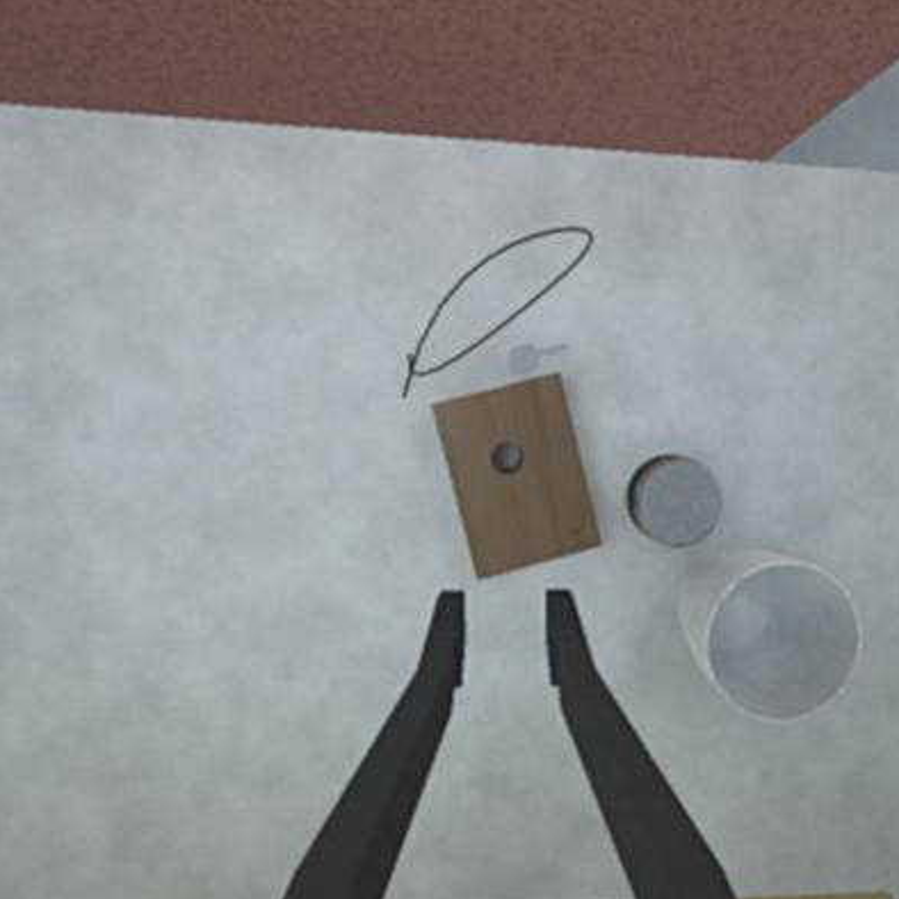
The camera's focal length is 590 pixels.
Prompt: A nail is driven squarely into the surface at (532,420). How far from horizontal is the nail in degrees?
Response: 90°.

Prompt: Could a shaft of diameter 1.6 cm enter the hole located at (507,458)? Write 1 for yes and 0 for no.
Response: 1

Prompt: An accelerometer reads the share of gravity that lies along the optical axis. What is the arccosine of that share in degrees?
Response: 5°.

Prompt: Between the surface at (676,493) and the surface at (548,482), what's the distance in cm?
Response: 12.3 cm.

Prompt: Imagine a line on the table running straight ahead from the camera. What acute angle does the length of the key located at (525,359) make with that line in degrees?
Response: 69°.

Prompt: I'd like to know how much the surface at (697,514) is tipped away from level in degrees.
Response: 0°.

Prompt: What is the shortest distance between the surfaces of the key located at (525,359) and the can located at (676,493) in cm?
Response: 13.2 cm.

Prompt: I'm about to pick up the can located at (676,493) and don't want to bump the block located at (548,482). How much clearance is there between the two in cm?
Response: 4.0 cm.

